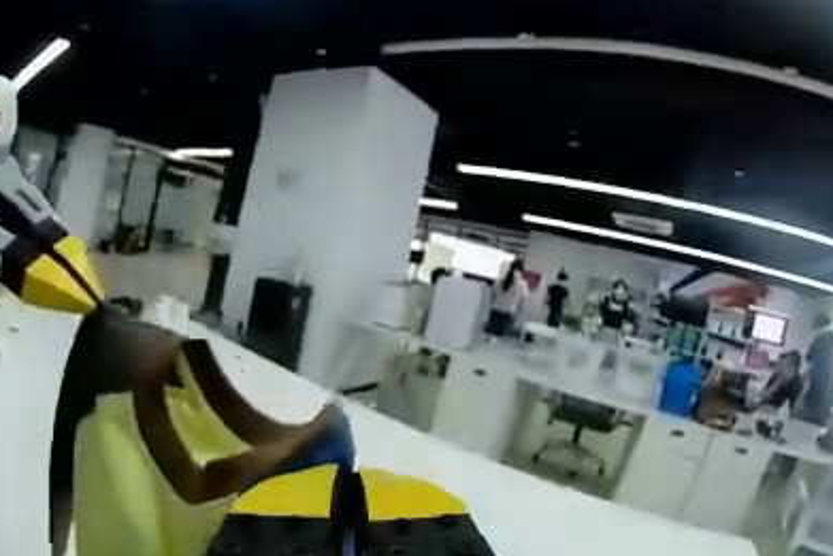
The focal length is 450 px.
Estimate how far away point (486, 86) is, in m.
3.279
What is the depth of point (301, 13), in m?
2.818
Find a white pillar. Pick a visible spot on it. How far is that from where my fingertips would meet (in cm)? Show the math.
Where the fingertips would meet: at (389, 457), depth ≈ 12.8 cm
White pillar: at (344, 143), depth ≈ 311.0 cm
Ahead = object depth − fingertip depth = 311.0 − 12.8 = 298.2 cm
Right of the fingertips ≈ -6.4 cm
Down from the fingertips ≈ -97.4 cm
Distance = √(ahead² + right² + down²) = √(298.2² + (-6.4)² + (-97.4)²) = 313.8 cm
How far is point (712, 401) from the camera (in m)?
1.693
